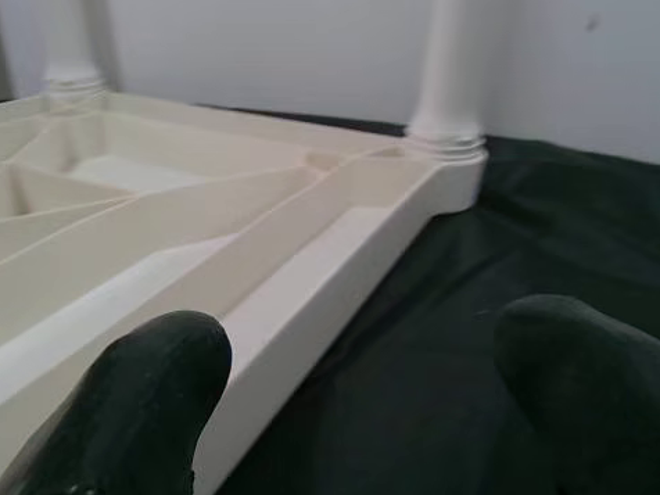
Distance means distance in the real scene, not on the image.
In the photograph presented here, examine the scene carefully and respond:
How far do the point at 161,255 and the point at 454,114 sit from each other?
0.603 feet

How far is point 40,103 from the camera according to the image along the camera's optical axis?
0.443 m

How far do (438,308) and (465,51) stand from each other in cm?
15.3

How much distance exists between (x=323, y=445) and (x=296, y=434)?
0.010 meters

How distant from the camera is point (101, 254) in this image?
251mm

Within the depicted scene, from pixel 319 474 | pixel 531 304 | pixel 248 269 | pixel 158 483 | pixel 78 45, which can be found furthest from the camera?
pixel 78 45

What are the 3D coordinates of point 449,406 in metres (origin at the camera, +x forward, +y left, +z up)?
(0.199, -0.043, -0.057)

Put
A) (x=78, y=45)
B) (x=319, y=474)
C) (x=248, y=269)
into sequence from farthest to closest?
1. (x=78, y=45)
2. (x=248, y=269)
3. (x=319, y=474)

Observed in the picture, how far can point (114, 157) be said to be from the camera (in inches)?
17.46

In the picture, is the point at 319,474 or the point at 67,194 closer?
the point at 319,474

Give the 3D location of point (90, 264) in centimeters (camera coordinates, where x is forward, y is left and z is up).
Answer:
(24.6, 10.7, -0.7)

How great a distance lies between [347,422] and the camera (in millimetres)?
191

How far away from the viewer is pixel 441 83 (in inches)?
12.92

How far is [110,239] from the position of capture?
256 mm

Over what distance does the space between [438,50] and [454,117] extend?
38mm

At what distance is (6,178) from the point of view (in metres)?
0.314

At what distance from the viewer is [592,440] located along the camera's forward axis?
0.073m

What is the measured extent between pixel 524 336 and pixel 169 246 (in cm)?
22.6

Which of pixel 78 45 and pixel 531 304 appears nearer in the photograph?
pixel 531 304

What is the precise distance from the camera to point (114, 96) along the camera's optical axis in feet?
1.468

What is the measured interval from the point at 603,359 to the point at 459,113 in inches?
10.83

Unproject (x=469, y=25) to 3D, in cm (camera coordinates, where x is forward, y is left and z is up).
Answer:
(31.5, -7.6, 12.2)

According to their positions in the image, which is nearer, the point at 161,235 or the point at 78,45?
the point at 161,235
